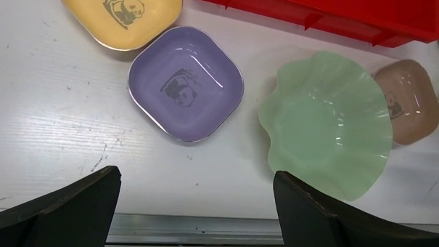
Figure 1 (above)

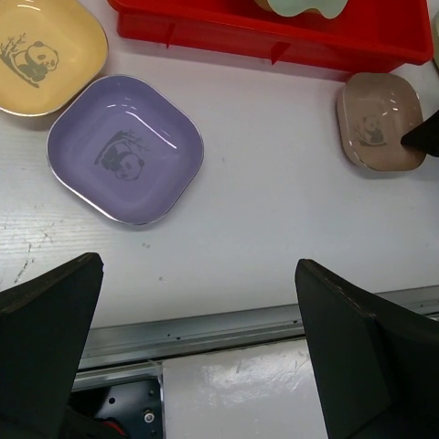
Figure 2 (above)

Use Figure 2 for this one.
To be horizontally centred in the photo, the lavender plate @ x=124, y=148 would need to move right.
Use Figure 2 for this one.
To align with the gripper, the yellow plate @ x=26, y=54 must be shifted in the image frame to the right.
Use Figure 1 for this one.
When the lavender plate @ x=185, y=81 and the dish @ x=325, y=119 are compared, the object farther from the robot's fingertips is the dish.
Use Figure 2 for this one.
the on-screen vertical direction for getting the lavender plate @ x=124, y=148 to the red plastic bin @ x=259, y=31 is up
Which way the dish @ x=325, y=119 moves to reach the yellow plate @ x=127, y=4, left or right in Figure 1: left.
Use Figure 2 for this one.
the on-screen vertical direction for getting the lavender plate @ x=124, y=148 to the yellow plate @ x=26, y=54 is up
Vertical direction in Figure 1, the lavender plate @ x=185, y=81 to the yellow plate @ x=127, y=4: up.
